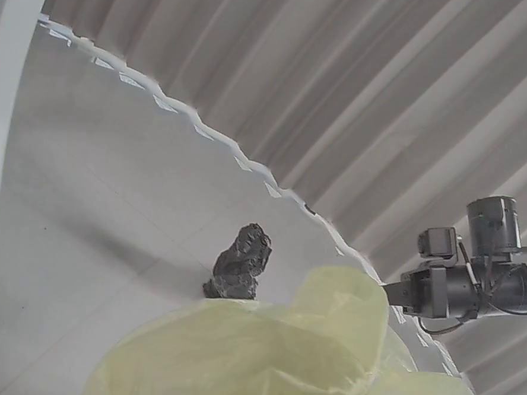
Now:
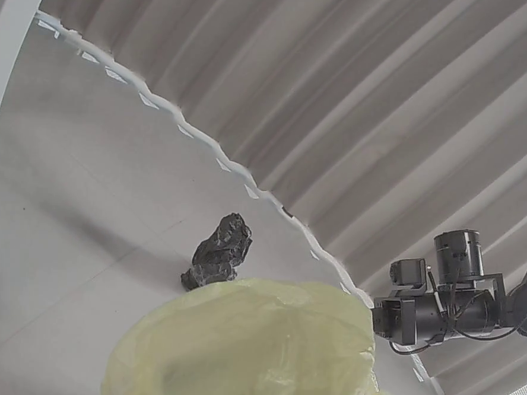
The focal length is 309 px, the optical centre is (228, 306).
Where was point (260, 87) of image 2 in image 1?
[276, 84]
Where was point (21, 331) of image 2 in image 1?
[47, 351]
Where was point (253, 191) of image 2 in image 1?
[274, 189]
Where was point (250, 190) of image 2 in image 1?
[271, 188]
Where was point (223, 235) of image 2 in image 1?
[242, 246]
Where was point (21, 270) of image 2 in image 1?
[45, 291]
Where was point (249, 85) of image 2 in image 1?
[265, 82]
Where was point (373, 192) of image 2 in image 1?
[397, 186]
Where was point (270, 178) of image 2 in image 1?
[291, 176]
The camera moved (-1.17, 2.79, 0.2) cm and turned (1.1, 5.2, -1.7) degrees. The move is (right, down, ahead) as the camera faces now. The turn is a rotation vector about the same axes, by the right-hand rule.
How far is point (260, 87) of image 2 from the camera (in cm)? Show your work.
Match in image 1: (276, 84)
Lens distortion: too large to triangulate
Depth ≈ 104.9 cm
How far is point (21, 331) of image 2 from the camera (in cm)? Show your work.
Match in image 1: (47, 351)
Lens distortion: too large to triangulate
Depth ≈ 34.3 cm
